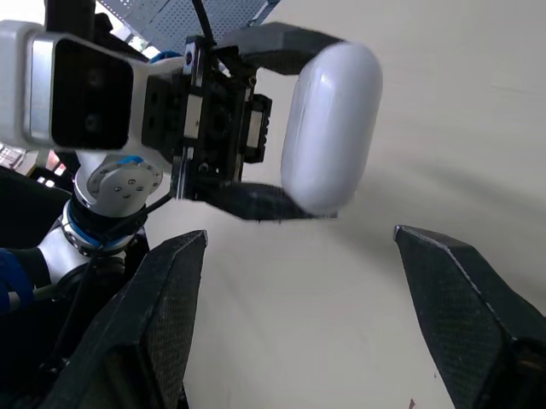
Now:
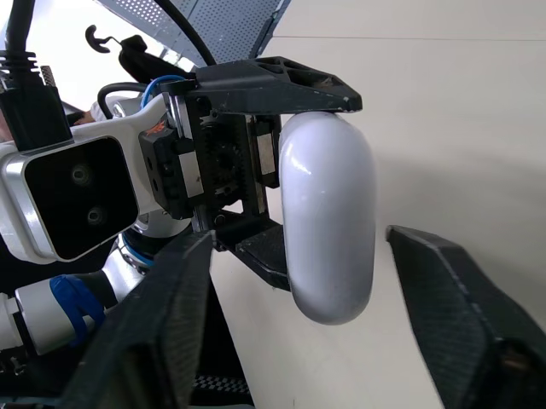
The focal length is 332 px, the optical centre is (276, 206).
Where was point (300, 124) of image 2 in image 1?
moved
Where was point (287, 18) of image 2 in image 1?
hidden
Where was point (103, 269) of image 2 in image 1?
[39, 247]
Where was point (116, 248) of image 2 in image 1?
[58, 225]
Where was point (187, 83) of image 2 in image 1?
moved
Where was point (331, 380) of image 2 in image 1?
[267, 371]
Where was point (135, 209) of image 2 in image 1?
moved
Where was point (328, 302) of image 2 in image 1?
moved
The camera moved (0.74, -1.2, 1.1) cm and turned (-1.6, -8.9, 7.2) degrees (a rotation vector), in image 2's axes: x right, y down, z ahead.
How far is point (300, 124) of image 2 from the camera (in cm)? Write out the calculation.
Same point in image 1: it moved, so can't triangulate
Depth by eye ≈ 8.3 cm
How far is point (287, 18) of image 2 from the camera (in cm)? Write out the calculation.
Same point in image 1: hidden, so can't triangulate
Depth by eye ≈ 66.8 cm
